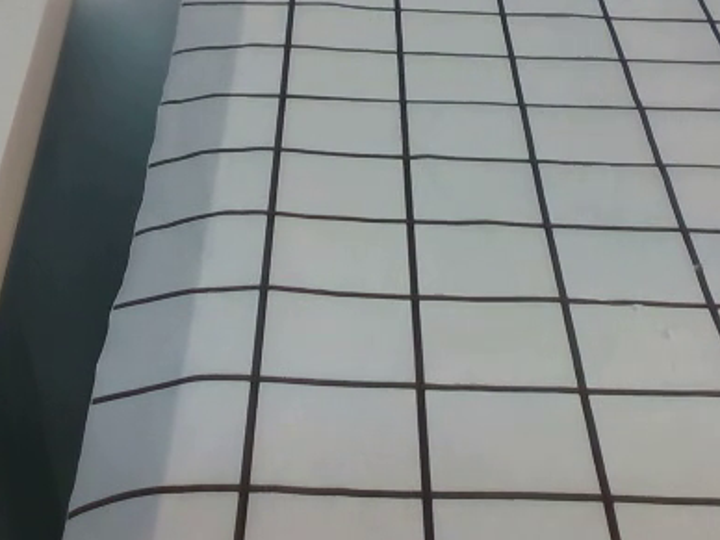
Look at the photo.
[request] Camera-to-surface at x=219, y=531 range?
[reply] 340 millimetres
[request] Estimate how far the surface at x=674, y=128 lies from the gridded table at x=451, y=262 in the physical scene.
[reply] 149 millimetres
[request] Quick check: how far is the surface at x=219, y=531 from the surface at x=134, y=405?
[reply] 59 millimetres
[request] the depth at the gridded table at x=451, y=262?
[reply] 435 millimetres
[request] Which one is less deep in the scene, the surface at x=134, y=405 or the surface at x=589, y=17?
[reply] The surface at x=134, y=405
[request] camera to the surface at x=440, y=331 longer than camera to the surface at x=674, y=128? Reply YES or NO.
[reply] NO
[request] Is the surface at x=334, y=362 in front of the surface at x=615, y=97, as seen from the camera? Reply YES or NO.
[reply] YES
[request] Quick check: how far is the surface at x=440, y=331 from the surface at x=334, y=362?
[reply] 43 millimetres
